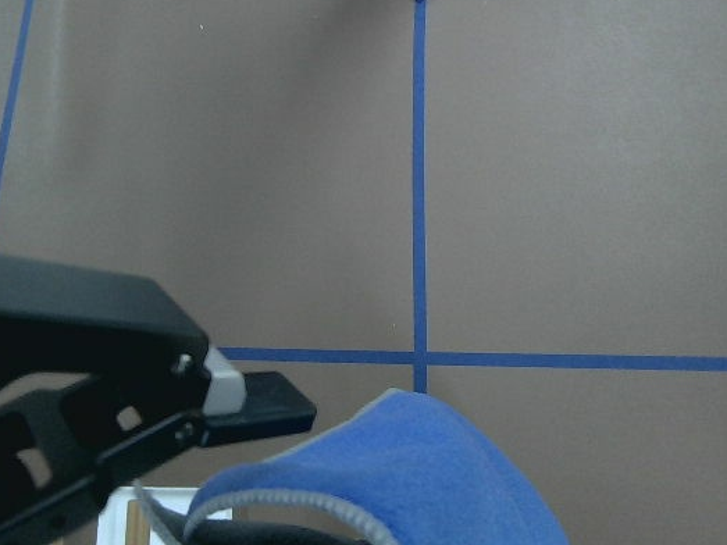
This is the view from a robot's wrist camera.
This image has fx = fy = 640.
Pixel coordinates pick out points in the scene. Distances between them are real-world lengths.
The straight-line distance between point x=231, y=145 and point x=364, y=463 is 42.1 cm.
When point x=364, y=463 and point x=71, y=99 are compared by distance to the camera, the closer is point x=364, y=463.
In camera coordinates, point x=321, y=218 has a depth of 53.9 cm.
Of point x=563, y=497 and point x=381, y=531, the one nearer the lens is point x=381, y=531.
